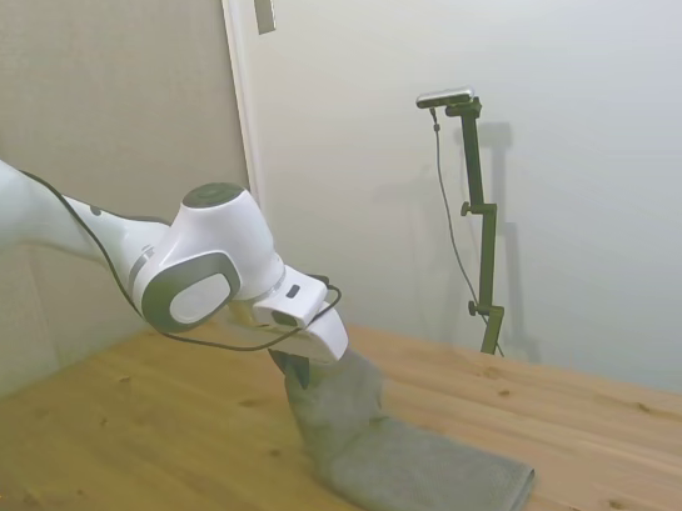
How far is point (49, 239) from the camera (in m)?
0.535
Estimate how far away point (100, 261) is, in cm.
59.2
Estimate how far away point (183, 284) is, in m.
0.512
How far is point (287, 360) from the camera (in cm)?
70.2
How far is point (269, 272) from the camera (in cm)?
58.9
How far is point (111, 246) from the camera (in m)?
0.589
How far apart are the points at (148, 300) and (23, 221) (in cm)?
14.3
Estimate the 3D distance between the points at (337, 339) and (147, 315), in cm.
23.7
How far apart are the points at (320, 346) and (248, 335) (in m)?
0.123
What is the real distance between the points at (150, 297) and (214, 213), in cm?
11.2
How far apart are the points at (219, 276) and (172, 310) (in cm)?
6.1
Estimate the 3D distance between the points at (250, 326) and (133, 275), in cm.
19.5
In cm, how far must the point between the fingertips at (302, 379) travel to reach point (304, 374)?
2.2
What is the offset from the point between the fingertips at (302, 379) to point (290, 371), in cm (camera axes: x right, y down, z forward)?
-1.7, -1.7, -2.3
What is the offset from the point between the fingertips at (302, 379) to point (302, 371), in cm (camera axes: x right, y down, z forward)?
-0.1, -1.9, -2.8
